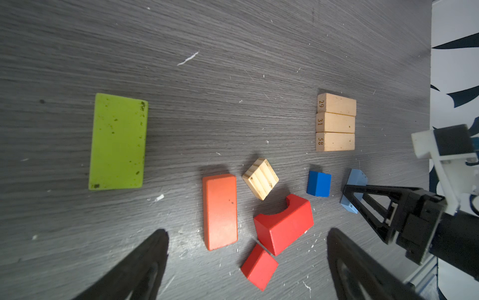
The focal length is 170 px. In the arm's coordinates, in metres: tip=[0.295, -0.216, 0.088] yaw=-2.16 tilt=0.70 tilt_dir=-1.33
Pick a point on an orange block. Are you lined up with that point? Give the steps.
Orange block: pixel (220, 207)
Going straight down, the gripper lands at: (209, 207)
Offset right in the image: about 0.011 m
Offset up in the image: about -0.001 m
Image right, in the arm's axes = (cos(yaw), sin(yaw)) = (cos(-2.16), sin(-2.16)) = (-0.556, -0.831)
Image up, in the arm's axes = (-sin(yaw), cos(yaw)) = (0.831, -0.556)
Move = offset right * image right + offset up * image up = 0.011 * (-0.556, -0.831) + (-0.001) * (0.831, -0.556) = (-0.007, -0.009) m
Goal = tip + move = (0.295, -0.216) + (-0.007, -0.009) = (0.288, -0.225) m
Length of the move = sqrt((-0.007)^2 + (-0.009)^2) = 0.011 m
Lined up (within 0.02 m)? 0.011 < 0.02, so yes
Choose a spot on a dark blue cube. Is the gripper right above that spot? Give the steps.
Dark blue cube: pixel (320, 179)
Going straight down, the gripper lands at: (209, 207)
Offset right in the image: about 0.150 m
Offset up in the image: about 0.010 m
Image right, in the arm's axes = (cos(yaw), sin(yaw)) = (cos(-2.16), sin(-2.16)) = (-0.556, -0.831)
Image up, in the arm's axes = (-sin(yaw), cos(yaw)) = (0.831, -0.556)
Move = offset right * image right + offset up * image up = 0.150 * (-0.556, -0.831) + 0.010 * (0.831, -0.556) = (-0.075, -0.130) m
Goal = tip + move = (0.295, -0.216) + (-0.075, -0.130) = (0.220, -0.346) m
Length of the move = sqrt((-0.075)^2 + (-0.130)^2) = 0.150 m
Lined up (within 0.02 m)? 0.150 >= 0.02, so no
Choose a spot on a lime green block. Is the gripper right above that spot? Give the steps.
Lime green block: pixel (117, 161)
Going straight down, the gripper lands at: (209, 207)
Offset right in the image: about -0.065 m
Offset up in the image: about 0.040 m
Image right, in the arm's axes = (cos(yaw), sin(yaw)) = (cos(-2.16), sin(-2.16)) = (-0.556, -0.831)
Image up, in the arm's axes = (-sin(yaw), cos(yaw)) = (0.831, -0.556)
Move = offset right * image right + offset up * image up = -0.065 * (-0.556, -0.831) + 0.040 * (0.831, -0.556) = (0.069, 0.032) m
Goal = tip + move = (0.295, -0.216) + (0.069, 0.032) = (0.364, -0.184) m
Length of the move = sqrt(0.069^2 + 0.032^2) = 0.076 m
Lined up (within 0.02 m)? 0.076 >= 0.02, so no
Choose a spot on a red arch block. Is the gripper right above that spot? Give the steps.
Red arch block: pixel (280, 228)
Going straight down, the gripper lands at: (209, 207)
Offset right in the image: about 0.070 m
Offset up in the image: about -0.027 m
Image right, in the arm's axes = (cos(yaw), sin(yaw)) = (cos(-2.16), sin(-2.16)) = (-0.556, -0.831)
Image up, in the arm's axes = (-sin(yaw), cos(yaw)) = (0.831, -0.556)
Move = offset right * image right + offset up * image up = 0.070 * (-0.556, -0.831) + (-0.027) * (0.831, -0.556) = (-0.061, -0.043) m
Goal = tip + move = (0.295, -0.216) + (-0.061, -0.043) = (0.234, -0.259) m
Length of the move = sqrt((-0.061)^2 + (-0.043)^2) = 0.075 m
Lined up (within 0.02 m)? 0.075 >= 0.02, so no
